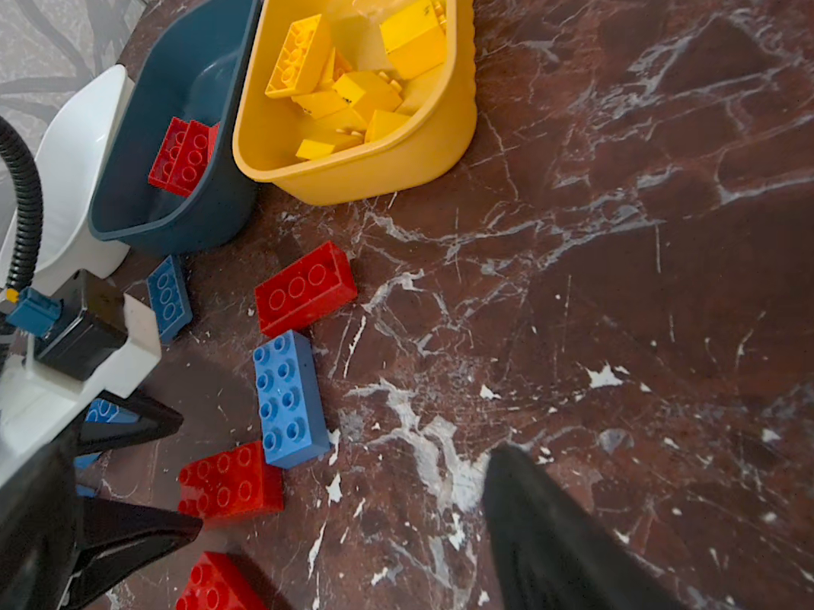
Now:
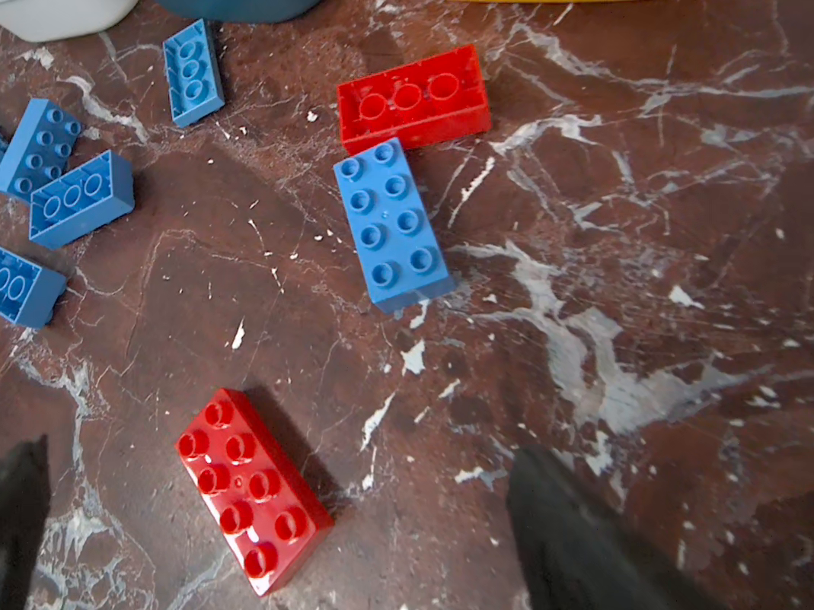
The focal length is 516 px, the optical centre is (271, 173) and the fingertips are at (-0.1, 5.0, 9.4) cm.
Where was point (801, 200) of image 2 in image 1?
[541, 302]
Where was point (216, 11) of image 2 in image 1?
[178, 248]
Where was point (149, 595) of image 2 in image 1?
out of view
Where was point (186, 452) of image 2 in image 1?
out of view
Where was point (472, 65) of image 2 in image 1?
[333, 255]
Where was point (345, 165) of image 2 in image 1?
[258, 353]
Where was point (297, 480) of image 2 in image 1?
out of view
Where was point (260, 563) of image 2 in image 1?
out of view
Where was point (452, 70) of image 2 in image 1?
[321, 261]
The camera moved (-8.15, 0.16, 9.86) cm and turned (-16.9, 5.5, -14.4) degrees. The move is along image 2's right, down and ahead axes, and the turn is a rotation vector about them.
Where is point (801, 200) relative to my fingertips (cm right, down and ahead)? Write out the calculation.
Match in image 1: (541, 302)
Lens distortion: small
With the camera's turn undone = (541, 302) rotated by (16.9, -5.5, 14.4) degrees = (452, 198)
Parallax in x = 452 − 801 = -349 px
Pixels from centre = 452 − 271 = 181 px
Depth = (focal length × move right − pixels from centre × move ahead) ÷ parallax = (516 × (-8.15) − 181 × 9.86) ÷ (-349) = (-4205.4 − 1784.66) ÷ (-349) = -5990.06 ÷ (-349) = 17.2 cm
Right of the camera ≈ 17.8 cm
Down from the camera ≈ 0.8 cm
Offset = (right, down, depth) − fingertips = (17.8, 0.8, 17.2) − (-0.1, 5.0, 9.4) = (17.9, -4.2, 7.8) cm
Between the fingers? no
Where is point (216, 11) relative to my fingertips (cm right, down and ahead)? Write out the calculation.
Match in image 1: (178, 248)
Lens distortion: small
With the camera's turn undone = (178, 248) rotated by (16.9, -5.5, 14.4) degrees = (128, 63)
Parallax in x = 128 − 216 = -88 px
Pixels from centre = 128 − 271 = -143 px
Depth = (focal length × move right − pixels from centre × move ahead) ÷ parallax = (516 × (-8.15) − (-143) × 9.86) ÷ (-88) = (-4205.4 − (-1409.98)) ÷ (-88) = -2795.42 ÷ (-88) = 31.8 cm
Right of the camera ≈ -3.4 cm
Down from the camera ≈ -9.4 cm
Offset = (right, down, depth) − fingertips = (-3.4, -9.4, 31.8) − (-0.1, 5.0, 9.4) = (-3.3, -14.4, 22.4) cm
Between the fingers? no
